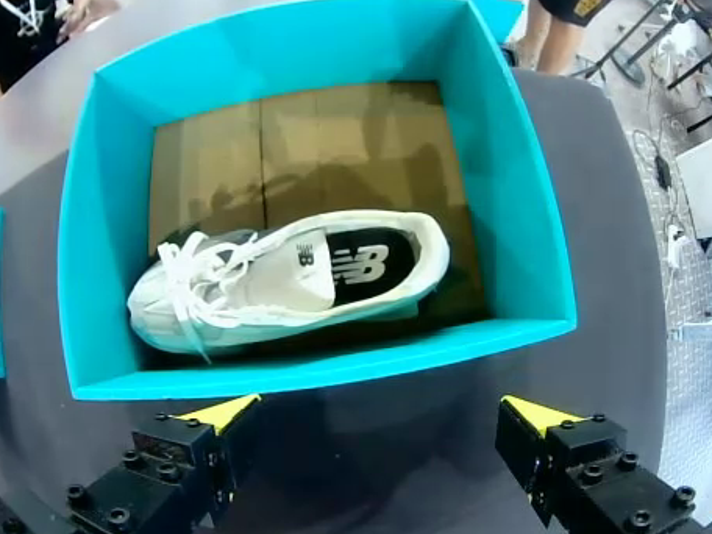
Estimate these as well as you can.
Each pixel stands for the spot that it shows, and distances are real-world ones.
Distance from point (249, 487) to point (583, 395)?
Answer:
40.7 centimeters
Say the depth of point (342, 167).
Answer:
33.1 centimeters
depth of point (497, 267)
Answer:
28.2 centimeters
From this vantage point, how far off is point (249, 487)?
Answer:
29.0 centimeters
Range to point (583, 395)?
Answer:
30.6 centimeters
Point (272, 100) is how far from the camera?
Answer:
33.9 centimeters
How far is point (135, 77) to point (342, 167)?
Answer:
25.0 centimeters
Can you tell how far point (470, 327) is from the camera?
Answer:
27.5 centimeters
